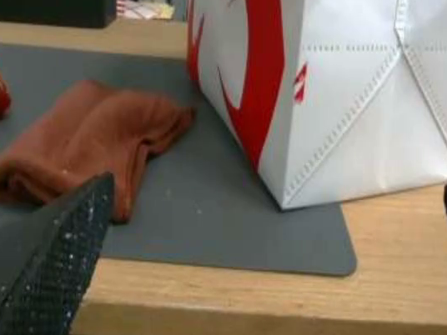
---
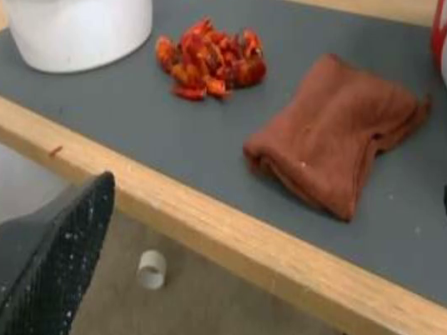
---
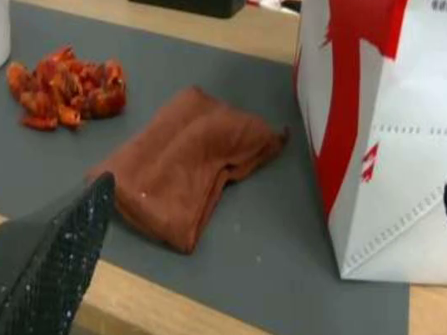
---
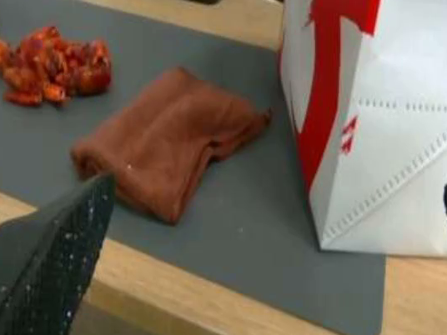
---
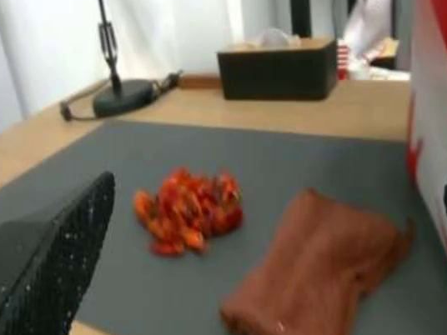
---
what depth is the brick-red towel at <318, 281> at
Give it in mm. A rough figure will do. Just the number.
360
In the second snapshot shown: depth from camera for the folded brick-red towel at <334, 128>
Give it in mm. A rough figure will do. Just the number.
375
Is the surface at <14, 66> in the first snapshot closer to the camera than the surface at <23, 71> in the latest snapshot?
Yes
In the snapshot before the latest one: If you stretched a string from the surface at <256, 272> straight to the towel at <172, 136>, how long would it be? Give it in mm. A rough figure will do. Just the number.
133
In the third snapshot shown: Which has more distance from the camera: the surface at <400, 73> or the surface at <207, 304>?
surface at <207, 304>
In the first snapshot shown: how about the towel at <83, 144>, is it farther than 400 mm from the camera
No
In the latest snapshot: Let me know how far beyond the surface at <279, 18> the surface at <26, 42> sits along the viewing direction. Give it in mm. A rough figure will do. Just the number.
246
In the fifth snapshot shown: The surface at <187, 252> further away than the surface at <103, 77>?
No
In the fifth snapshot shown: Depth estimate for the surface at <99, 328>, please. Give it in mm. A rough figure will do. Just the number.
403
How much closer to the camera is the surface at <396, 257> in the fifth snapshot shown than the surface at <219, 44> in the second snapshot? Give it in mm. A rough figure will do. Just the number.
160
